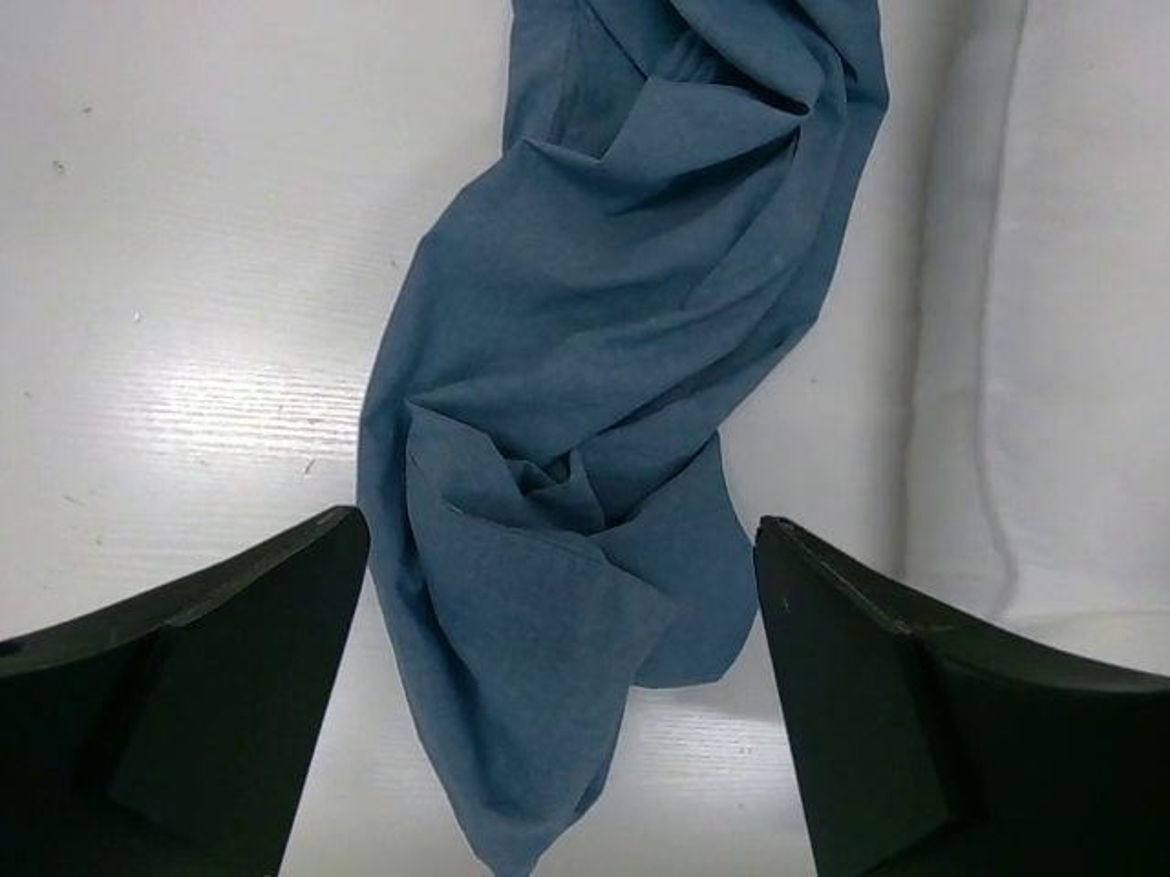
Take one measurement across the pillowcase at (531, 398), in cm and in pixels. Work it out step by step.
Real span ≈ 18.8 cm
Edges: (376, 359), (718, 446)
Apparent span = √((718 − 376)² + (446 − 359)²) = 353 px
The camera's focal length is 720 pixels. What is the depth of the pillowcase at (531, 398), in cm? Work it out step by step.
Distance from the camera = focal length × real span ÷ apparent span = 720 × 18.8 ÷ 353 = 38.3 cm
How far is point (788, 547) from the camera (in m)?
0.125
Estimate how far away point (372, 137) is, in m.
0.388
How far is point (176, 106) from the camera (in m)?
0.369
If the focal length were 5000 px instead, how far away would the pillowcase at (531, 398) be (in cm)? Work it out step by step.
Distance from the camera = focal length × real span ÷ apparent span = 5000 × 18.8 ÷ 353 = 266.3 cm
